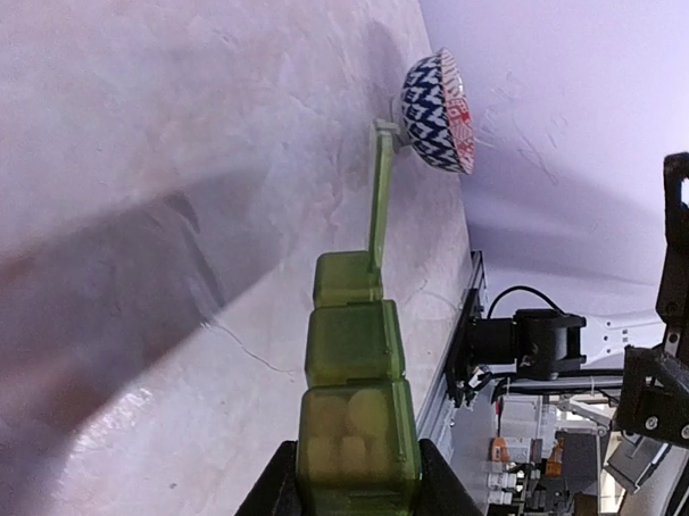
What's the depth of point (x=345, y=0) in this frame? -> ~27.0 cm
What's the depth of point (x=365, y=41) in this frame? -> ~29.7 cm
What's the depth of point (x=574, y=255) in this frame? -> ~61.4 cm
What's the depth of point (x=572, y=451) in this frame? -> ~334.6 cm
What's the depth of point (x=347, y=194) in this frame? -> ~25.1 cm
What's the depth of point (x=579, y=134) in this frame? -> ~53.7 cm
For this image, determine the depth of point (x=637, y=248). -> ~55.7 cm
